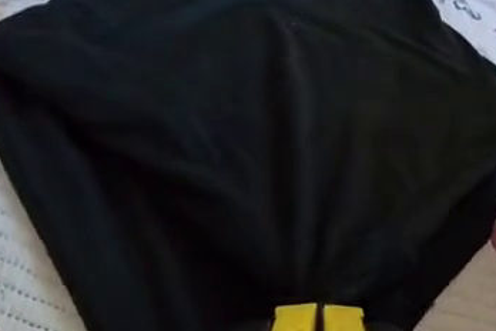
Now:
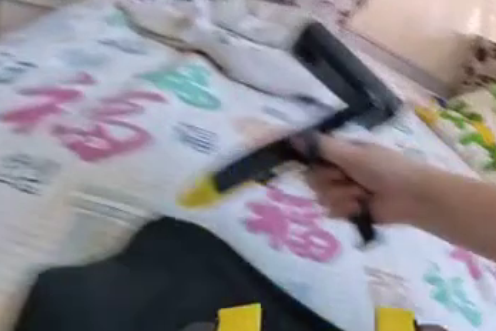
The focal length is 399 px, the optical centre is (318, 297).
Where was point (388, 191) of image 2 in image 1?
moved
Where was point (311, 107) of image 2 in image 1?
out of view
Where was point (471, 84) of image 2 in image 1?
out of view
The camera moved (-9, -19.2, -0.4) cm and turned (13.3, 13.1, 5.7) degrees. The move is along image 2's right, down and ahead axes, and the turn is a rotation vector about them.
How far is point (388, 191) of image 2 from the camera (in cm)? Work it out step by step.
In image 1: it moved, so can't triangulate
Estimated depth ≈ 33.7 cm
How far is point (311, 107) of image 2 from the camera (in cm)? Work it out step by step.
In image 1: out of view, so can't triangulate
Estimated depth ≈ 79.1 cm
